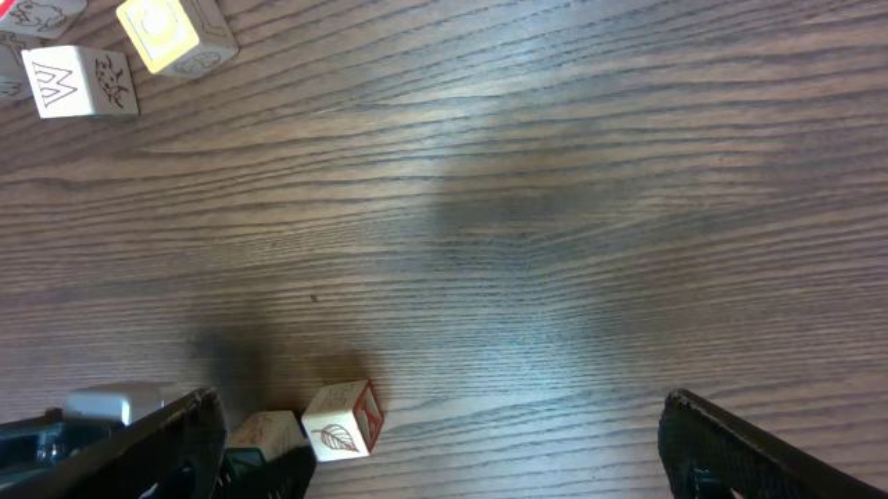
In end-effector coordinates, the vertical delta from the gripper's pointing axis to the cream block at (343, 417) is eleven centimetres down.
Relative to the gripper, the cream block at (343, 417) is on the left.
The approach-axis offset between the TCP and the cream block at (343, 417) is ten centimetres.
